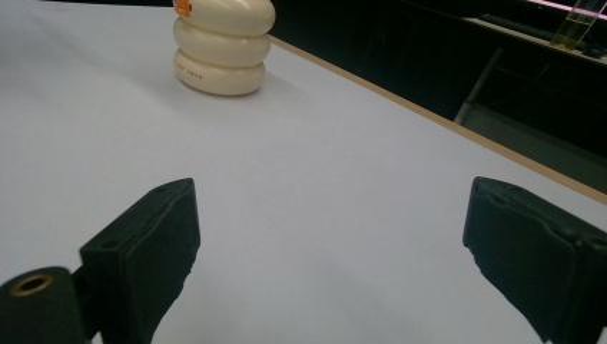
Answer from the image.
Could you tell me how far apart the spot at pixel (169,66) and the spot at pixel (73,122) really are?
157 millimeters
Find the depth of the spot at pixel (285,228).
208 millimeters
What's the range from the camera to the spot at pixel (481,53)?
1399 millimeters
Please compute the straight-line distance between the spot at pixel (151,125) and the spot at pixel (285,228).
153 millimeters
Of the spot at pixel (328,250) and the spot at pixel (408,36), which lies nearer to the camera?
the spot at pixel (328,250)
How far into the scene is the spot at pixel (151,125), counting from the camera?
266 millimeters
Judging by depth only, is the spot at pixel (73,122) nearer to the viewer than the spot at pixel (169,66)?
yes
